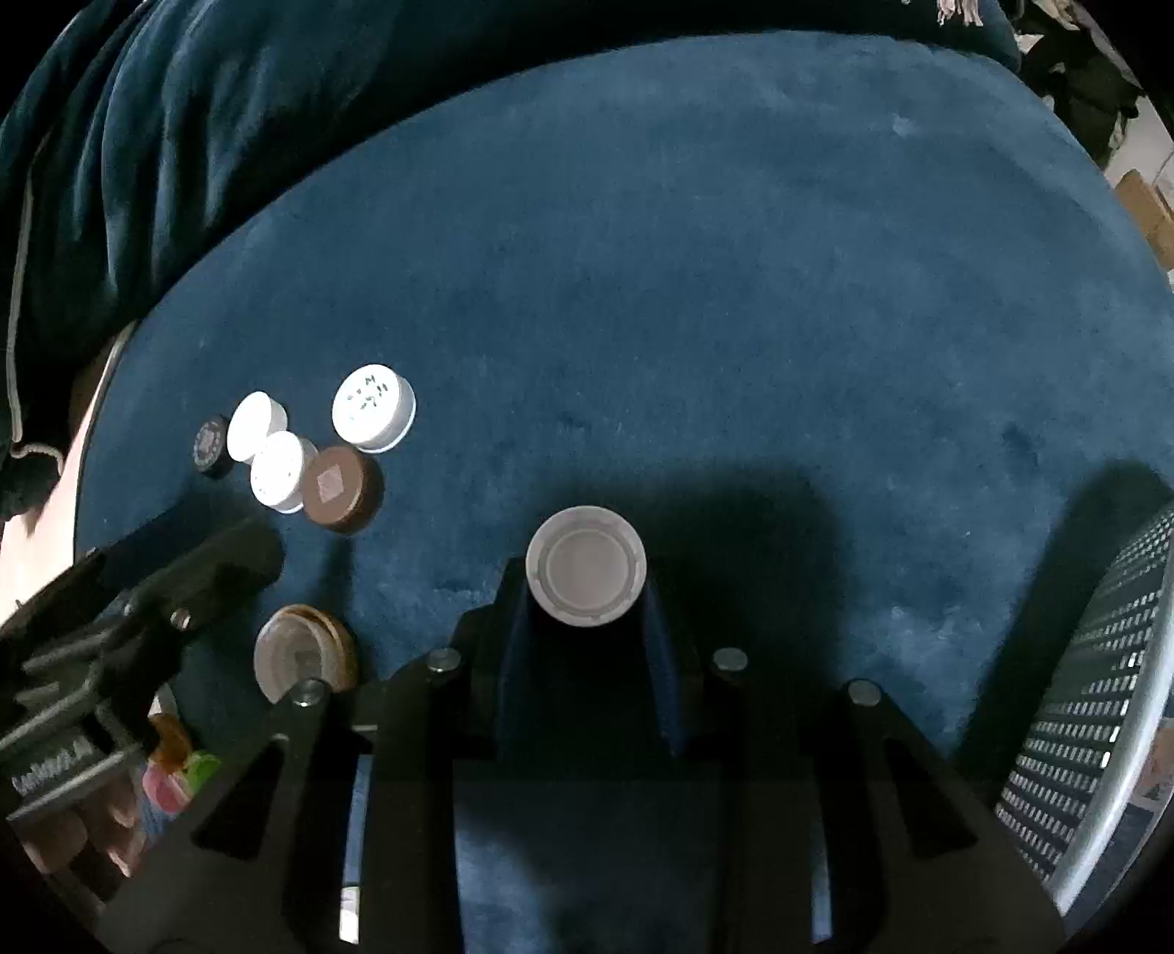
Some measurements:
Tell me if the small white round plastic cap would slide into a 44 mm opening without touching the sides. Write 1 for yes and 0 for no.
Answer: 1
How far away from the viewer does the small white round plastic cap sit? Roughly is fine.
Answer: 114 mm
Say how far the small white round plastic cap seen at x=585, y=566 is from the blue velvet cushion seen at x=661, y=294. Roughly is fine.
Answer: 96 mm
Camera-to-blue velvet cushion range? Roughly is fine.
Answer: 149 mm
